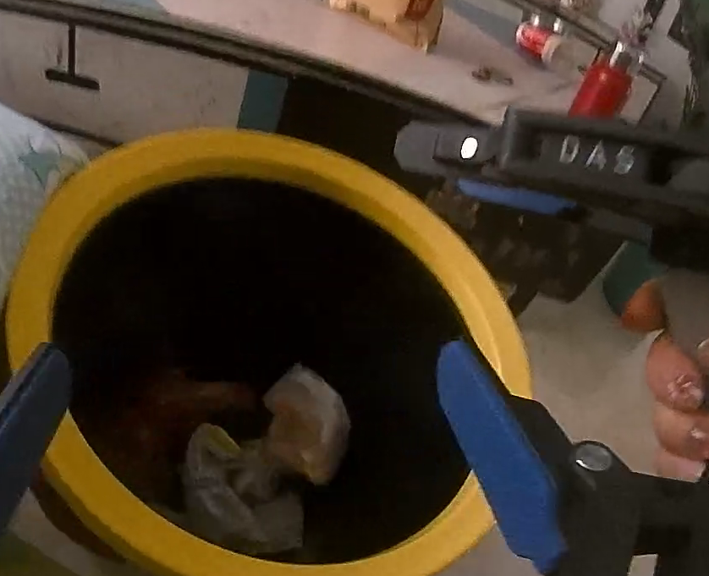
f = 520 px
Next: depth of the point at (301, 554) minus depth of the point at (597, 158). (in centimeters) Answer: Approx. 23.6 cm
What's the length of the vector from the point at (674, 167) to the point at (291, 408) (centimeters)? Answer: Approx. 31.1 cm
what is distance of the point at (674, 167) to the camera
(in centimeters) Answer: Approx. 11.8 cm
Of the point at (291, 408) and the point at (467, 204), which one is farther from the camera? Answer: The point at (467, 204)
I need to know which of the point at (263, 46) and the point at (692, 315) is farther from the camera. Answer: The point at (263, 46)
